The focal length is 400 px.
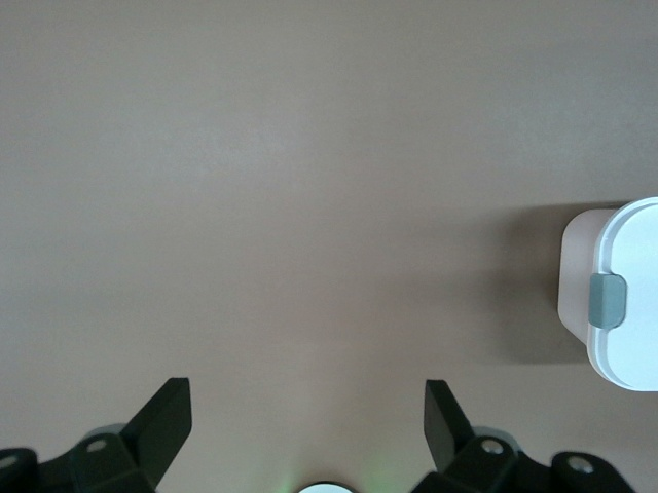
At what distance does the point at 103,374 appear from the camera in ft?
2.278

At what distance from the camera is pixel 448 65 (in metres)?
0.579

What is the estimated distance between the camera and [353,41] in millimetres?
580

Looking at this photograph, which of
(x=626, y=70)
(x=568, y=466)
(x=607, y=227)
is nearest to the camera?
(x=568, y=466)

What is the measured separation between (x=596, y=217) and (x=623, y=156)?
5.94 inches

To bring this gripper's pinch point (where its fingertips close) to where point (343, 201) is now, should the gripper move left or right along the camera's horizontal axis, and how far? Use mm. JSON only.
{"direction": "right", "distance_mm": 28}

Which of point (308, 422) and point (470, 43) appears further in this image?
point (308, 422)

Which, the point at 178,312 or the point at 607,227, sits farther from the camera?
the point at 178,312

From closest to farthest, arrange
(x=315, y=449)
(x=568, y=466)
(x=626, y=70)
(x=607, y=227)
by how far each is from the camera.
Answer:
(x=568, y=466)
(x=607, y=227)
(x=626, y=70)
(x=315, y=449)

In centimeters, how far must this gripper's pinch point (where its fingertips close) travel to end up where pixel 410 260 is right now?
48.9

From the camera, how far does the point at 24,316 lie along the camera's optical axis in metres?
0.683

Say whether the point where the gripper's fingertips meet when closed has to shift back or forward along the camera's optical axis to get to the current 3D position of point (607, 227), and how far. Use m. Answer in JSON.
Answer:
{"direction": "forward", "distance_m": 0.300}

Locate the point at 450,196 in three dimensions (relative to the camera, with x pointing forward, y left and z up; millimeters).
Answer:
(611, -182, 83)

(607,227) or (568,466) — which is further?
(607,227)

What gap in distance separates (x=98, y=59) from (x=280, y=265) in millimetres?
420

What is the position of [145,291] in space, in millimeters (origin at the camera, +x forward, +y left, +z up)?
(663, 312, -67)

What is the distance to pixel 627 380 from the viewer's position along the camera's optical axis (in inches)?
19.15

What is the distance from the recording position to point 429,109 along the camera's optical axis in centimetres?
59.1

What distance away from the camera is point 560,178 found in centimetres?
59.8

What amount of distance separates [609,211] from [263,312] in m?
0.517

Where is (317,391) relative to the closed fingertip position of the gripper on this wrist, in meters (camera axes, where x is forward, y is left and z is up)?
(0.515, 0.015, -0.179)

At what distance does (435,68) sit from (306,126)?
207 mm

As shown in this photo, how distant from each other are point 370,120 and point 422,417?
49.7 centimetres

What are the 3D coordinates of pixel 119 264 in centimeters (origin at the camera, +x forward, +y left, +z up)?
(65.8, 35.3, -2.2)

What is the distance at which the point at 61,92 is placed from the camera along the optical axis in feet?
2.014

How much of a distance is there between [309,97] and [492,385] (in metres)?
0.551

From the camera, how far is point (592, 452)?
67.3 centimetres
